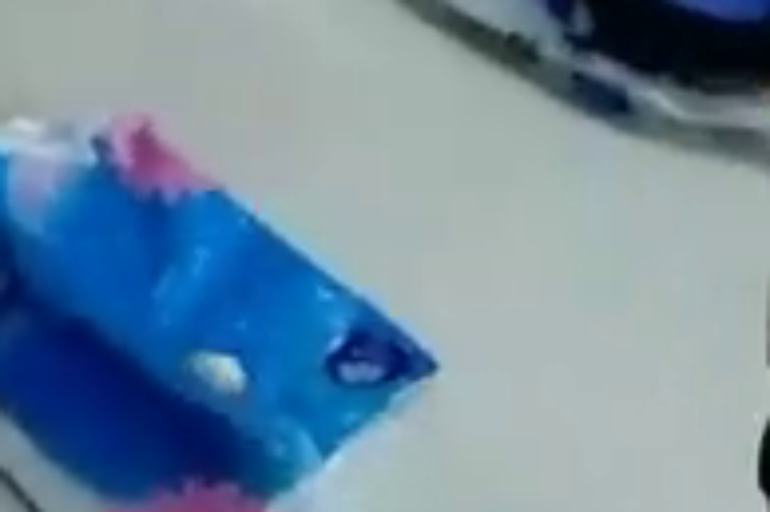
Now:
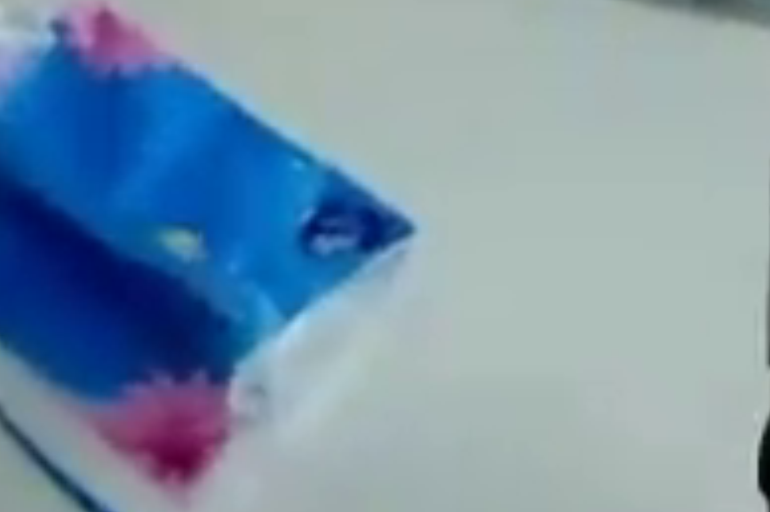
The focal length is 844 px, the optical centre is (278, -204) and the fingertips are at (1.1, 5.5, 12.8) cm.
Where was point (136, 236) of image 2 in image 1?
[178, 362]
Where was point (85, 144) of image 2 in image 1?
[126, 266]
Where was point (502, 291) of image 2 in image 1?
[516, 421]
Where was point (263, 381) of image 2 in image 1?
[295, 502]
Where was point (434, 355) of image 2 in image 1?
[453, 478]
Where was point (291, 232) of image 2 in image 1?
[320, 358]
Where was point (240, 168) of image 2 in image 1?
[273, 294]
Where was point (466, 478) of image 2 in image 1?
out of view
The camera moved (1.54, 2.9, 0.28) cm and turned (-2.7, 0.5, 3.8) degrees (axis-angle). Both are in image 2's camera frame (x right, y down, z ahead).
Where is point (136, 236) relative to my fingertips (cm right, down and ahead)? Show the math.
Match in image 1: (178, 362)
Lens distortion: too large to triangulate
Estimated depth ≈ 15.6 cm
Right of the camera ≈ -2.9 cm
Down from the camera ≈ 9.1 cm
Offset = (right, down, depth) - fingertips = (-2.9, 9.1, 15.6) - (1.1, 5.5, 12.8) = (-4.0, 3.6, 2.8) cm
Between the fingers? no
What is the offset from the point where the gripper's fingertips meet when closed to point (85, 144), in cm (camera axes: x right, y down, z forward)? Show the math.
Match in image 1: (126, 266)
Lens distortion: too large to triangulate
Estimated depth ≈ 20.2 cm
Right of the camera ≈ -5.0 cm
Down from the camera ≈ 9.1 cm
Offset = (right, down, depth) - fingertips = (-5.0, 9.1, 20.2) - (1.1, 5.5, 12.8) = (-6.1, 3.6, 7.4) cm
Between the fingers? no
